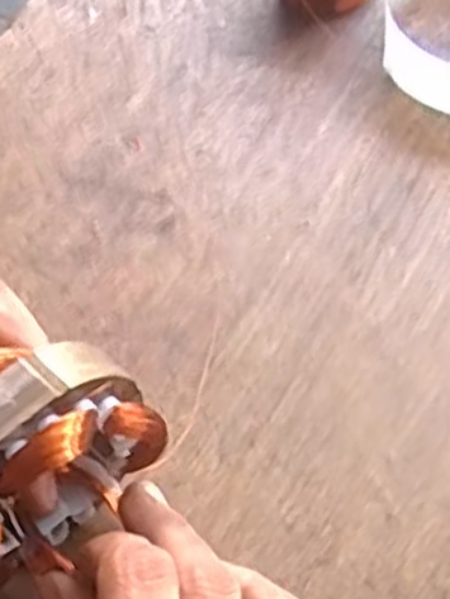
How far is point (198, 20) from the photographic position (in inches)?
16.87

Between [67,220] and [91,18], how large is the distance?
113 millimetres

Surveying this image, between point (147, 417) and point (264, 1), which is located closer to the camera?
point (147, 417)

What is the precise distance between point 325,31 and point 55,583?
278mm

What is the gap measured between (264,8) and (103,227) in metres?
0.14

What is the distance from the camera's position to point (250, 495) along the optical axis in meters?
0.30

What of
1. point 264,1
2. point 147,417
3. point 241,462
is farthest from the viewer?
point 264,1

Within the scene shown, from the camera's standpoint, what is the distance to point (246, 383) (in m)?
0.32

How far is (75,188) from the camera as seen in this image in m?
0.37

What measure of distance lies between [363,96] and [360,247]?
0.253 feet

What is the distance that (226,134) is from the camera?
0.39 metres

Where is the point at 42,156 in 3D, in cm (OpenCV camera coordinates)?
(-7.5, -5.8, 38.2)

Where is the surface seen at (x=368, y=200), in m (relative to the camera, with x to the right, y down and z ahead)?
(0.056, -0.037, 0.370)

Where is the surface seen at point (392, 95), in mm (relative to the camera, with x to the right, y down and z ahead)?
(69, -83, 401)

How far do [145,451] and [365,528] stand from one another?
8.0 cm

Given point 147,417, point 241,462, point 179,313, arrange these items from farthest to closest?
point 179,313
point 241,462
point 147,417

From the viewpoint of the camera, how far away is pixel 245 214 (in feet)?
1.21

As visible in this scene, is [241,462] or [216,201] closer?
[241,462]

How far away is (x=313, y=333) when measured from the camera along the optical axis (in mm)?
337

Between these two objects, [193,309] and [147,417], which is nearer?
[147,417]

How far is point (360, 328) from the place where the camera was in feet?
1.11

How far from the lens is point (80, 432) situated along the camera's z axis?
0.765 ft

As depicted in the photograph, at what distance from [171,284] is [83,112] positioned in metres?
0.10
